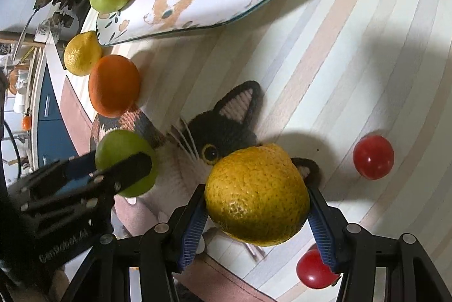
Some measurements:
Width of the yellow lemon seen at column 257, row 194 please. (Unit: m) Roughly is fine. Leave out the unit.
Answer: 0.05
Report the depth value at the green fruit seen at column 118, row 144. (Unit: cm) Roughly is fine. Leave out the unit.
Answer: 13
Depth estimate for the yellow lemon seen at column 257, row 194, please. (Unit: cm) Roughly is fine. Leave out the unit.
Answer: 8
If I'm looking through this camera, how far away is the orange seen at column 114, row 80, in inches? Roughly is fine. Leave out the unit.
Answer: 6
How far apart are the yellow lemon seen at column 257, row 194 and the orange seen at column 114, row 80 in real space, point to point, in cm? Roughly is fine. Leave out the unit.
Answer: 16
